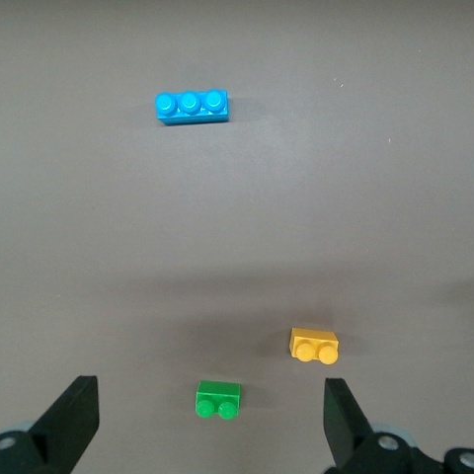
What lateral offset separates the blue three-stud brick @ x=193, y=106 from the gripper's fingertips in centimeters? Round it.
5 centimeters to the left, more or less.
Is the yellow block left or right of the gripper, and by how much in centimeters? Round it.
Just about 12 centimeters to the right.
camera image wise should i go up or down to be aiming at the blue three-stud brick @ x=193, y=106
It's up.
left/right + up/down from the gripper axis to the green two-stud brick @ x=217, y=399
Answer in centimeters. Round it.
You'd move 2 centimeters to the left and 20 centimeters down.
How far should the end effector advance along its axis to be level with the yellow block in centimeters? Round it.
Close to 36 centimeters.
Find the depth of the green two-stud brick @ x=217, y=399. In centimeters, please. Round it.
Maybe 55 centimeters.
